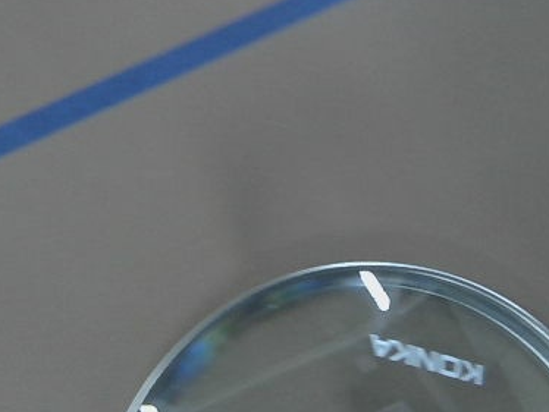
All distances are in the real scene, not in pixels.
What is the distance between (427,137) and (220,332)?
10.1cm

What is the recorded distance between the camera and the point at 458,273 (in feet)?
0.78

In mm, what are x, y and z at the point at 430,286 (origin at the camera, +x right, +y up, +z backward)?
(55, -28, -237)

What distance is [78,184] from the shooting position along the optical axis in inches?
9.26

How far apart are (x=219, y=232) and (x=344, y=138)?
55 millimetres

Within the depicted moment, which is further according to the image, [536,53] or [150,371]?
[536,53]

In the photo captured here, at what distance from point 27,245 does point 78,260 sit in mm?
18

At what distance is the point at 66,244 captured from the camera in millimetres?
233

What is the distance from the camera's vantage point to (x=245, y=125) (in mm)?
241

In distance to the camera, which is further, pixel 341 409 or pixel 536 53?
pixel 536 53

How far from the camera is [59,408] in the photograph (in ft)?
0.74

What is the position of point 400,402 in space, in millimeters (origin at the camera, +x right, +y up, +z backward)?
(43, -67, -232)

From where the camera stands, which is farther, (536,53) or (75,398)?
(536,53)

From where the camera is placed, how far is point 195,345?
23.0 cm

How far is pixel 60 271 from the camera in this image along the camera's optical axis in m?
0.23

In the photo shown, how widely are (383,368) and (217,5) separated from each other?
141mm

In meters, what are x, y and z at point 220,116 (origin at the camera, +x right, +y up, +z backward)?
(-0.019, 0.032, -0.241)

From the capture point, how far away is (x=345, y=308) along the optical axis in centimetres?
23.4

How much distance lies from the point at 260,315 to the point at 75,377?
0.06m

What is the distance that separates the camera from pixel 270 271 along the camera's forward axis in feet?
0.77

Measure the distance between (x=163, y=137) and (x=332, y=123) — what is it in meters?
0.06
